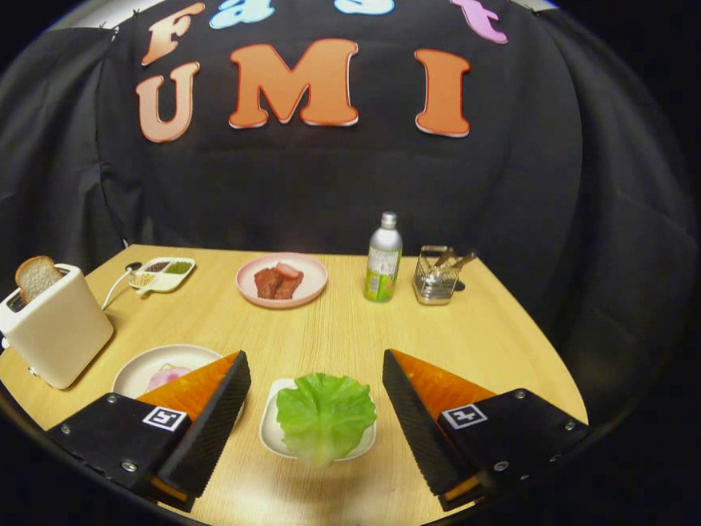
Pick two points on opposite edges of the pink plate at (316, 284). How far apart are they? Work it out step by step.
Physical span ≈ 20.6 cm
Opposite edges: (236, 280), (326, 280)
Apparent span = 326 − 236 = 90 px
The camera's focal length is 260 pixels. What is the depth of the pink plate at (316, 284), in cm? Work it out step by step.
Distance = focal length × physical span / apparent span = 260 × 20.6 / 90 = 59.5 cm
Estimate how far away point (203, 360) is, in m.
0.331
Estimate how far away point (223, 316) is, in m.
0.469
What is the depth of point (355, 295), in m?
0.536
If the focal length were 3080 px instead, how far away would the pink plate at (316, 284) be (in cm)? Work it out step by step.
Distance = focal length × physical span / apparent span = 3080 × 20.6 / 90 = 705.0 cm
